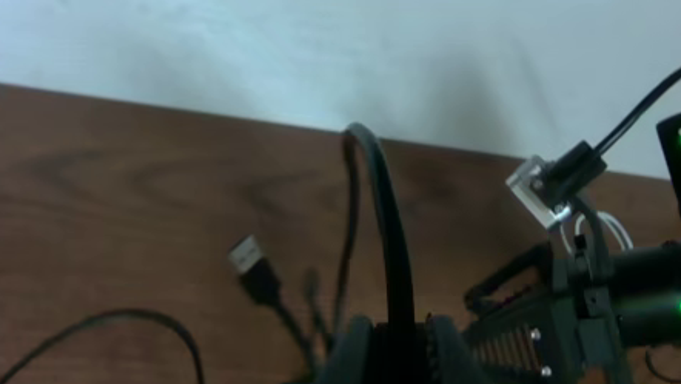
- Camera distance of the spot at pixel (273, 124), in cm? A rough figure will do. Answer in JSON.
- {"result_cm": 65}
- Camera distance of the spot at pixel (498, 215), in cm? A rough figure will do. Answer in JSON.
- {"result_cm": 68}
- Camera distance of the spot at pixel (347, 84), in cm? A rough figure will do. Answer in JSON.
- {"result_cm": 60}
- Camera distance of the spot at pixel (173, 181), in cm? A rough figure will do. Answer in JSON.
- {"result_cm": 57}
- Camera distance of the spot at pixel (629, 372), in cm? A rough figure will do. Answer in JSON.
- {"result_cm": 25}
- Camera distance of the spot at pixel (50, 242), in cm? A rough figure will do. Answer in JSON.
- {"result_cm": 50}
